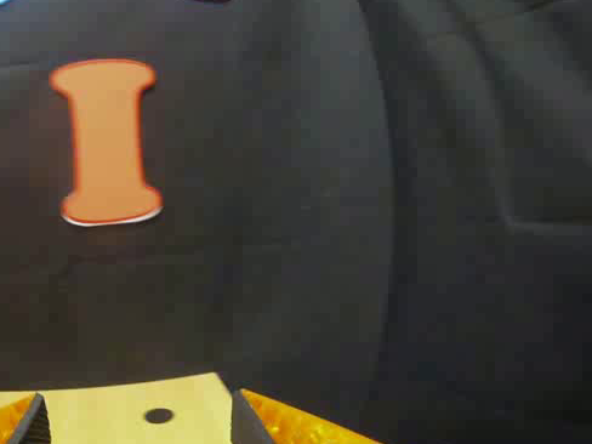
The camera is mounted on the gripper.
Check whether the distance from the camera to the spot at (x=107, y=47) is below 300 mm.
no

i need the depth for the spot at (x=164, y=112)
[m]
around 0.589 m

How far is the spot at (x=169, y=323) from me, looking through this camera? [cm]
around 66.9 cm

